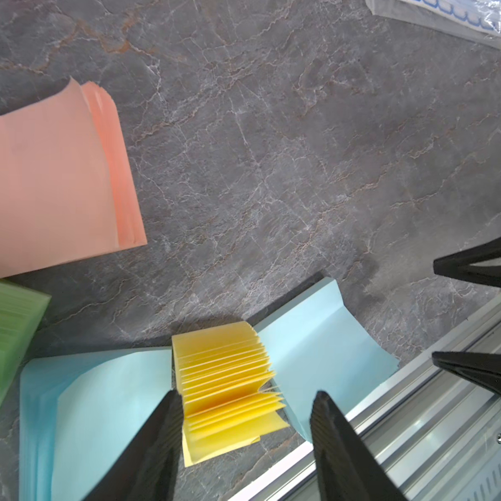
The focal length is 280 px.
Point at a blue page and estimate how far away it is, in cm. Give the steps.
Pixel: (323, 352)
Endpoints: (278, 386), (360, 324)
Apparent size = √((360 - 278)² + (386 - 324)²) = 103 px
Real size ≈ 7.6 cm
Depth = focal length × real size / apparent size = 280 × 7.6 / 103 = 20.7 cm
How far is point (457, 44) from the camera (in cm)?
29.3
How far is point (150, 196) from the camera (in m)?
0.178
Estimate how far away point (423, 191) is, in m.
0.270
